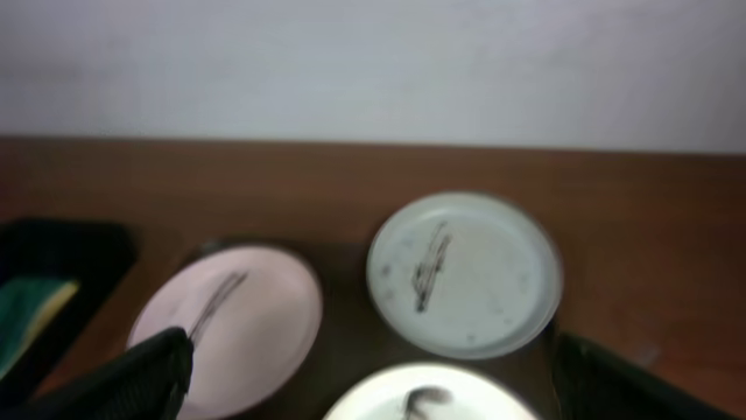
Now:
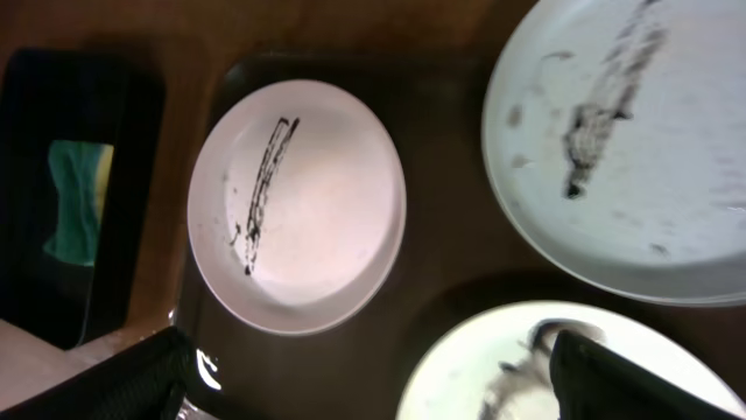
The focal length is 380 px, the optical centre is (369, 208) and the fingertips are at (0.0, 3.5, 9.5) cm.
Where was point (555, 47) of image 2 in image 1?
[403, 239]
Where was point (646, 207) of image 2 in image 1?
[459, 315]
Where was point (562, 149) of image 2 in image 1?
[412, 287]
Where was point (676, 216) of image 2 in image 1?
[475, 319]
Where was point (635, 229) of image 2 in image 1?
[457, 327]
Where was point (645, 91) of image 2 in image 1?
[447, 259]
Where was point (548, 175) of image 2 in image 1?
[406, 301]
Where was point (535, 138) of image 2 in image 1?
[397, 282]
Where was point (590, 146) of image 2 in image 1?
[426, 285]
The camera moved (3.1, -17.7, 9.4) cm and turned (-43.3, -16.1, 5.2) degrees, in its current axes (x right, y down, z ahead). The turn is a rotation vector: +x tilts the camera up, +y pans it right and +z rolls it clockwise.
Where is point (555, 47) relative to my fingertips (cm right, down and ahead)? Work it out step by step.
Same point in image 1: (403, 239)
Lens distortion: small
With the camera's turn undone = (403, 239) rotated by (43.3, 16.1, -5.2) degrees = (537, -122)
Disparity in y = -122 − 47 = -169 px
Pixels from centre = -122 − 208 = -330 px
Depth = (focal length × move down − pixels from centre × move ahead) / disparity = (380 × (-17.7) − (-330) × 9.4) / (-169) = (-6726 − (-3102)) / (-169) = -3624 / (-169) = 21.4 cm
Right of the camera = (x − centre x) × depth / focal length = (555 − 369) × 21.4 / 380 = 10.5 cm
Down from the camera = (y − centre y) × depth / focal length = (47 − 208) × 21.4 / 380 = -9.1 cm
Offset = (right, down, depth) − fingertips = (10.5, -9.1, 21.4) − (0.0, 3.5, 9.5) = (10.5, -12.6, 11.9) cm
Between the fingers? no
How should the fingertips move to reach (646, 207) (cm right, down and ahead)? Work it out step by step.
Same point in image 1: (459, 315)
Lens distortion: small
With the camera's turn undone = (459, 315) rotated by (43.3, 16.1, -5.2) degrees = (602, -16)
Disparity in y = -16 − 207 = -223 px
Pixels from centre = -16 − 208 = -224 px
Depth = (focal length × move down − pixels from centre × move ahead) / disparity = (380 × (-17.7) − (-224) × 9.4) / (-223) = (-6726 − (-2105.6)) / (-223) = -4620.4 / (-223) = 20.7 cm
Right of the camera ≈ 15.3 cm
Down from the camera ≈ -0.1 cm
Offset = (right, down, depth) − fingertips = (15.3, -0.1, 20.7) − (0.0, 3.5, 9.5) = (15.3, -3.6, 11.2) cm
Between the fingers? no
